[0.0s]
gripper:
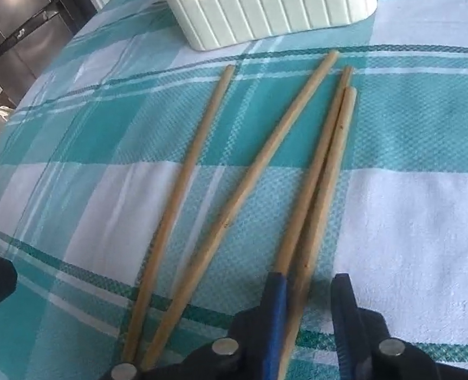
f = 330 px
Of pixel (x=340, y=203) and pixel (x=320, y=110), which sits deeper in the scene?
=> pixel (x=320, y=110)
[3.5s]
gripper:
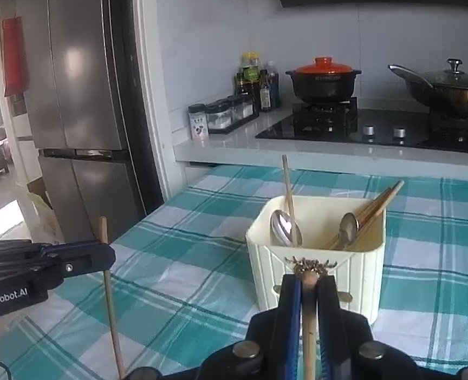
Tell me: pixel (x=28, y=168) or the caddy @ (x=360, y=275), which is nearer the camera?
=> caddy @ (x=360, y=275)
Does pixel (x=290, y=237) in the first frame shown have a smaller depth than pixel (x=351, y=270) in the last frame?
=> Yes
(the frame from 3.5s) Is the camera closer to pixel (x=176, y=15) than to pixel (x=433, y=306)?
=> No
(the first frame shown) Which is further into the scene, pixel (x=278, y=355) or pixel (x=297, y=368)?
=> pixel (x=297, y=368)
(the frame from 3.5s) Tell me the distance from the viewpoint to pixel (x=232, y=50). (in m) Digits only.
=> 1.256
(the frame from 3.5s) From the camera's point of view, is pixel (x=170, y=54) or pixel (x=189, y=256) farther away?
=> pixel (x=170, y=54)
